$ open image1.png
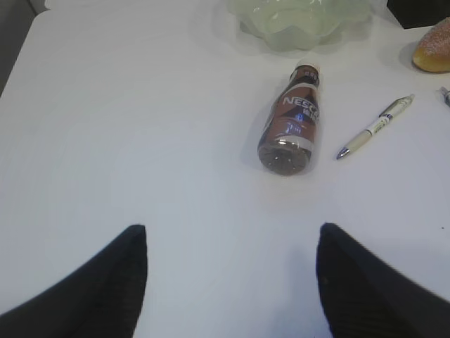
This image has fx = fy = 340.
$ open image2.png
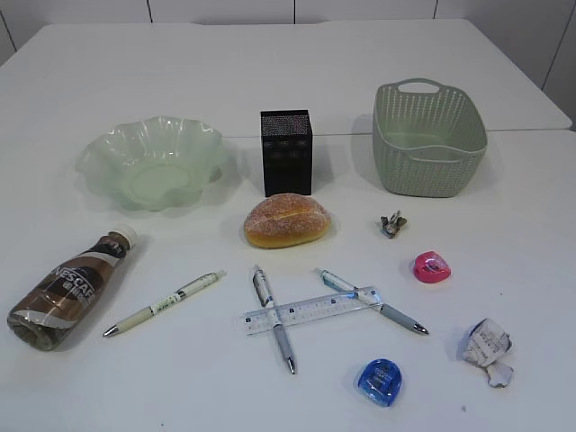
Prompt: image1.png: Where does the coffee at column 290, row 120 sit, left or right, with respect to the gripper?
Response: right

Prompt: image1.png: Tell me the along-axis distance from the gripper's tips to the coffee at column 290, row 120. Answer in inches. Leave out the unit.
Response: 10.2

